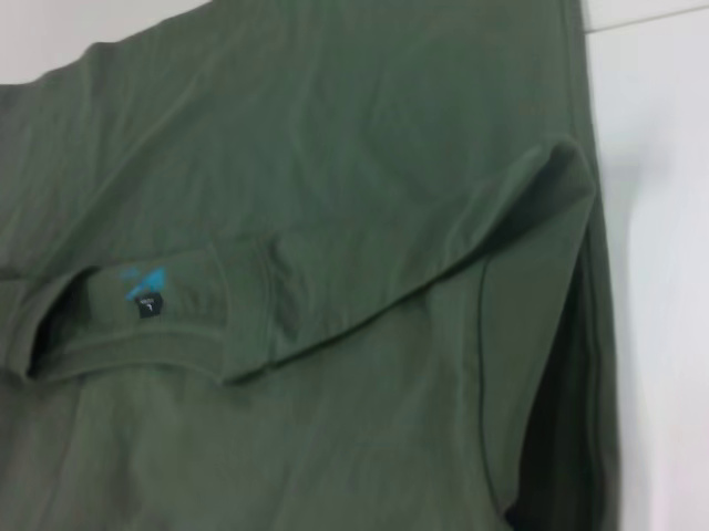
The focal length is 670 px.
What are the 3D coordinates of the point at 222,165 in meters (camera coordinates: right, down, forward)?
(-0.089, -0.065, 0.428)

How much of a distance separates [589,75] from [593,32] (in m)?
0.03

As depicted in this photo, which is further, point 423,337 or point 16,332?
point 16,332

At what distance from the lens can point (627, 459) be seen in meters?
0.24

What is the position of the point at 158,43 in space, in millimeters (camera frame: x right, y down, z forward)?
(-160, -177, 533)

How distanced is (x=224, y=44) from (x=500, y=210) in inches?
10.82

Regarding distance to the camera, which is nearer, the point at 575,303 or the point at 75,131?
the point at 575,303

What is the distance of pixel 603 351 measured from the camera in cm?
26.0

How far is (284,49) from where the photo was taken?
0.45 metres

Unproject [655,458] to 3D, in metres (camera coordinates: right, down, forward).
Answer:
(0.102, 0.067, 0.236)

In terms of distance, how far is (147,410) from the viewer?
1.177ft

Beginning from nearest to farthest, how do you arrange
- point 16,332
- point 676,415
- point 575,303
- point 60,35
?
1. point 676,415
2. point 575,303
3. point 16,332
4. point 60,35

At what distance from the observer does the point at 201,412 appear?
1.124 ft

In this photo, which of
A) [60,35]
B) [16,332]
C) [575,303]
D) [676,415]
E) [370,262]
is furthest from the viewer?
[60,35]

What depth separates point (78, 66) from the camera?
1.908ft

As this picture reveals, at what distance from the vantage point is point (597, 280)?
27.4 cm

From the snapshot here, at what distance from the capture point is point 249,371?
13.38 inches

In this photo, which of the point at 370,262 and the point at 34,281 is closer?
the point at 370,262

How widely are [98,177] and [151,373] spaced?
0.596 ft

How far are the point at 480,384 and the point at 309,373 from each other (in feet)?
0.28

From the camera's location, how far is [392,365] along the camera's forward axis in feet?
0.99

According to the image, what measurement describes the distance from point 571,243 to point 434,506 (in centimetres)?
12.2

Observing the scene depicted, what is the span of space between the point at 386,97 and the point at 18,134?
364 mm
